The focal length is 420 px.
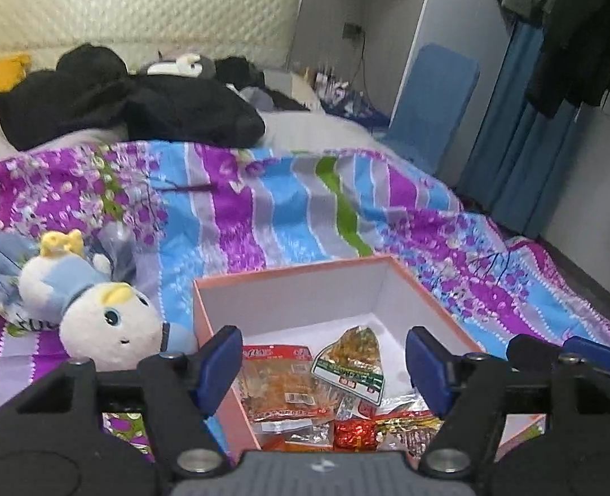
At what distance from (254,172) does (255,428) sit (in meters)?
0.54

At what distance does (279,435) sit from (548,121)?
7.313 feet

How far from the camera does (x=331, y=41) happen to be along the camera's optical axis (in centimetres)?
206.0

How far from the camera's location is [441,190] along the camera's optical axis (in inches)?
41.70

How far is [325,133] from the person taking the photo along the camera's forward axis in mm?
1189

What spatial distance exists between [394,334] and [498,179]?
2.03 meters

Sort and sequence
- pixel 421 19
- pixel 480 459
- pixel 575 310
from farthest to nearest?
1. pixel 421 19
2. pixel 575 310
3. pixel 480 459

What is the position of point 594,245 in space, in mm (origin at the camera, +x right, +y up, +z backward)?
(1607, 2, -1951)

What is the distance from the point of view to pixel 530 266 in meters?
0.84

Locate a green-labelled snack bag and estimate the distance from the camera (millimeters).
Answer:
(352,363), 561 millimeters

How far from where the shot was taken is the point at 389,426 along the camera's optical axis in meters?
0.48

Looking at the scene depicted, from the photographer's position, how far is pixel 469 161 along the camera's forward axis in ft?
8.06

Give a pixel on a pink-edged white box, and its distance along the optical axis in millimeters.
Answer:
[292,286], 589 millimeters

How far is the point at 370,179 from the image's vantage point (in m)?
0.94

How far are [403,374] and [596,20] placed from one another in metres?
1.27

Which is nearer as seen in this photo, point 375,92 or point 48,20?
point 48,20

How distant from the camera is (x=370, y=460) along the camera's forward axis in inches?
2.40

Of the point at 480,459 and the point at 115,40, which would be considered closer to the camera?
the point at 480,459

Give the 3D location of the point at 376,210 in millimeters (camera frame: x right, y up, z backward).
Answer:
(156, 83, -913)

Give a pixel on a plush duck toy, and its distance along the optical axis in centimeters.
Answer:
(101, 312), 44.7 centimeters
